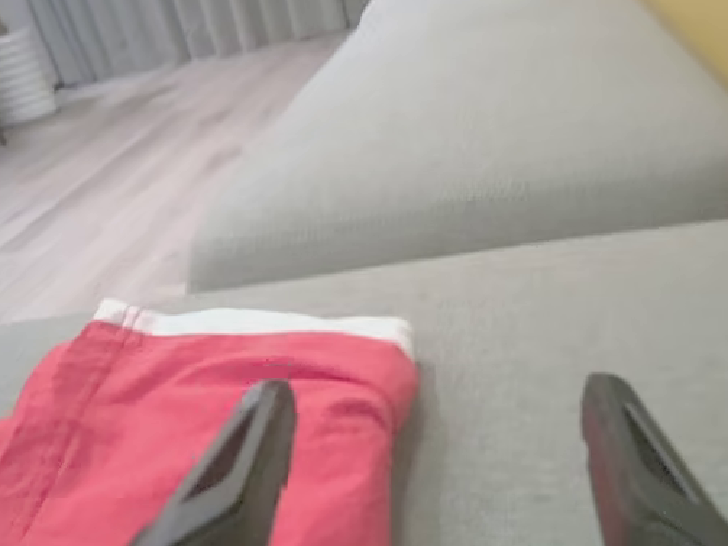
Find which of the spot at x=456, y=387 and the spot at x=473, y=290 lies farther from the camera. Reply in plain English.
Out of the spot at x=456, y=387 and the spot at x=473, y=290, the one further from the camera is the spot at x=473, y=290.
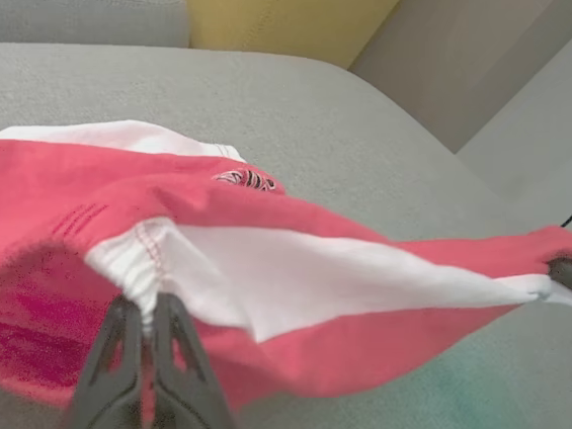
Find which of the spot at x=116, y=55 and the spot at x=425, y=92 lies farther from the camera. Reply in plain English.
Out of the spot at x=116, y=55 and the spot at x=425, y=92, the one further from the camera is the spot at x=425, y=92.
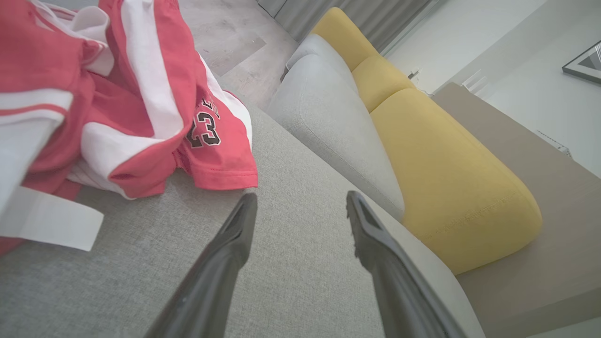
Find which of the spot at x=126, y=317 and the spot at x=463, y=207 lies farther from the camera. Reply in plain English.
Out of the spot at x=126, y=317 and the spot at x=463, y=207, the one further from the camera is the spot at x=463, y=207.
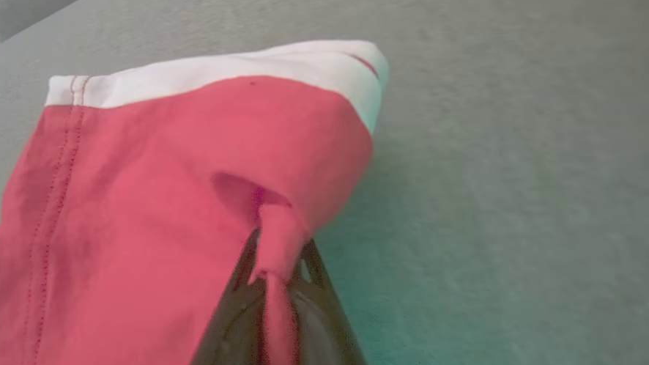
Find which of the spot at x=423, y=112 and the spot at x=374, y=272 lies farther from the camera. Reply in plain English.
Out of the spot at x=423, y=112 and the spot at x=374, y=272, the one further from the camera is the spot at x=423, y=112.
